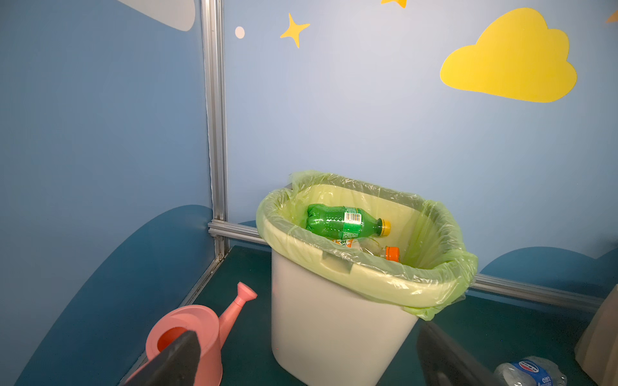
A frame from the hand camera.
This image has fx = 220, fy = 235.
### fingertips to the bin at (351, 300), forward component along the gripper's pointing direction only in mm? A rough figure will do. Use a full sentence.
Moving straight along its axis, the tool tip reaches the level of the bin after 120 mm.

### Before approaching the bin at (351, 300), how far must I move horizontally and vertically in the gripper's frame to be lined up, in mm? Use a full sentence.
The in-plane displacement from the gripper axis to the bin at (351, 300) amounts to 56 mm right and 110 mm down.

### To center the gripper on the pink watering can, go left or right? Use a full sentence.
The side of the gripper that the pink watering can is on is the left.

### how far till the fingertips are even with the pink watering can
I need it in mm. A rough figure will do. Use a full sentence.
Looking down the gripper's axis, the fingertips are behind the pink watering can by 170 mm.

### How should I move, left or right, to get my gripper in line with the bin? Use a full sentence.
For alignment with the bin, the direction of travel is right.

